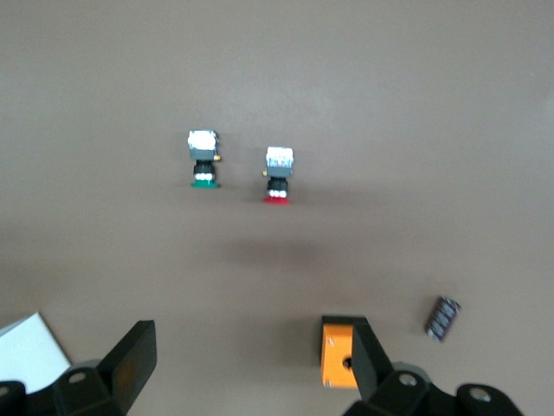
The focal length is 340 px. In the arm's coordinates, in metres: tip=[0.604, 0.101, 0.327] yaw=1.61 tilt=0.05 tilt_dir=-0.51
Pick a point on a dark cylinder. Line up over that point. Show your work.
Dark cylinder: pixel (447, 308)
Going straight down, the gripper lands at: (275, 213)
Offset right in the image ≈ 0.254 m
Offset up in the image ≈ -0.141 m
Image right, in the arm's axes = (cos(yaw), sin(yaw)) = (cos(1.61), sin(1.61)) = (-0.039, 0.999)
Image up, in the arm's axes = (-sin(yaw), cos(yaw)) = (-0.999, -0.039)
Move = offset right * image right + offset up * image up = 0.254 * (-0.039, 0.999) + (-0.141) * (-0.999, -0.039) = (0.131, 0.259) m
New position = tip + move = (0.604, 0.101) + (0.131, 0.259) = (0.735, 0.360) m
Length of the move = sqrt(0.131^2 + 0.259^2) = 0.290 m
Already lined up (within 0.02 m)? 0.290 >= 0.02, so no
